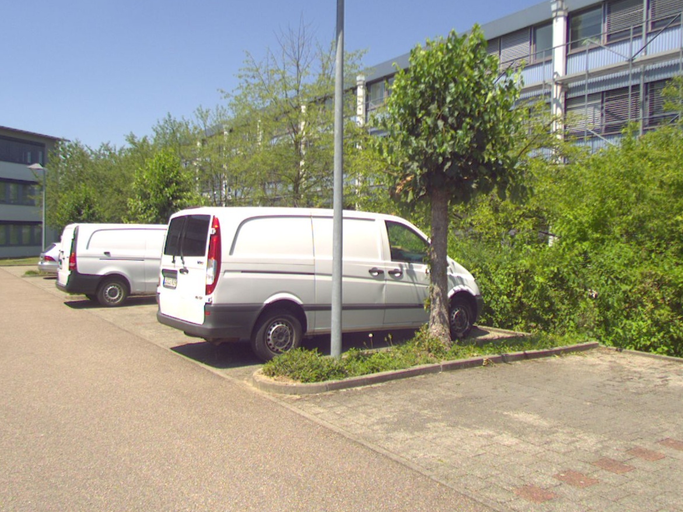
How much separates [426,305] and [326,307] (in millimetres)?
1231

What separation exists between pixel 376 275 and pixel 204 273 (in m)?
2.43

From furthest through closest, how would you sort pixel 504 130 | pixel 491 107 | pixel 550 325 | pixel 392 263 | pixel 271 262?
pixel 550 325 > pixel 392 263 > pixel 504 130 > pixel 271 262 > pixel 491 107

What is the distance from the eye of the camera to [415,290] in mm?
8343

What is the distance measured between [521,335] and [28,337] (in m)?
7.52

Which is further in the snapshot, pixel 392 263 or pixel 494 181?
pixel 392 263

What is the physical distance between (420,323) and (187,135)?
2677 centimetres

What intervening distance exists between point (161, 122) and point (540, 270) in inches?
1179

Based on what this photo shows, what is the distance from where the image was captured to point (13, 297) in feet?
52.1

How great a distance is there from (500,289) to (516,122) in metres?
3.39

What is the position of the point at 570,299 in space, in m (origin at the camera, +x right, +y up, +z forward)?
(3.51, -0.65, 9.25)

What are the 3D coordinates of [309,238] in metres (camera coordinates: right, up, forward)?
(-0.41, 0.22, 7.31)

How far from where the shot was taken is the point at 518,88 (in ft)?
23.3

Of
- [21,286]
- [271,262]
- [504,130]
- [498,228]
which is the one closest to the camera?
[271,262]

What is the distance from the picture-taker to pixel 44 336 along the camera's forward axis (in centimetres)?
894

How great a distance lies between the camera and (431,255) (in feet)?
28.2

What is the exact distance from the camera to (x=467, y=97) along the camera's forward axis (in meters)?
6.77

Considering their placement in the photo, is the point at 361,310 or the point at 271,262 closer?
the point at 271,262

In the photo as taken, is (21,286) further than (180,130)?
No

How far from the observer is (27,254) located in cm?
4583

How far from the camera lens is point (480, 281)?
32.2ft

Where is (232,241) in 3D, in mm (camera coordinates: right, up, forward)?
(-1266, 170, 6666)

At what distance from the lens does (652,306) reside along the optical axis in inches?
314
